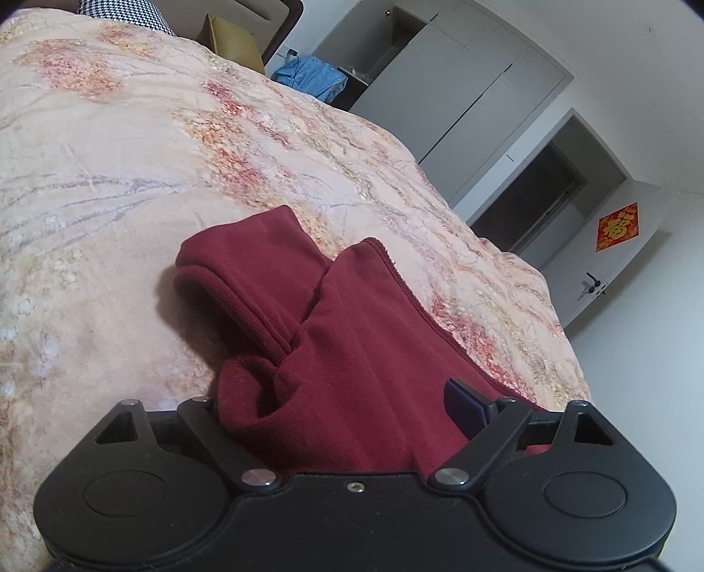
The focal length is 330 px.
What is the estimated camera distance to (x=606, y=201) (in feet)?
7.39

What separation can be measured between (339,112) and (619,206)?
8.011ft

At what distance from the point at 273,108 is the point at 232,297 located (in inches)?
26.28

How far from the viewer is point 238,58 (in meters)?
1.20

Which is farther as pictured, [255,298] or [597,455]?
[255,298]

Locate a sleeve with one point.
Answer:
(246, 269)

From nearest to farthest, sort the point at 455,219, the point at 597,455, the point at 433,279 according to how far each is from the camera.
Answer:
the point at 597,455
the point at 433,279
the point at 455,219

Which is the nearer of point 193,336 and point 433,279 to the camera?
point 193,336

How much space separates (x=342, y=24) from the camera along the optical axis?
209.3cm

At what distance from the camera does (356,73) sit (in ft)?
8.82

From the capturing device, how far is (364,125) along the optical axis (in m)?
1.43

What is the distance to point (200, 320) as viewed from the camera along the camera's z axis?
14.3cm

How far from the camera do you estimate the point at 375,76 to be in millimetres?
2805

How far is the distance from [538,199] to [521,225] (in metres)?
0.46

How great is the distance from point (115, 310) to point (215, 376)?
0.05 m

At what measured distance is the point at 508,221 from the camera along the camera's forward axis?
4020 millimetres

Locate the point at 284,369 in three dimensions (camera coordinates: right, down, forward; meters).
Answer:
(-0.027, 0.025, 0.122)

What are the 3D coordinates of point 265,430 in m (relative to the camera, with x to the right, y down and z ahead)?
(-0.026, 0.038, 0.090)
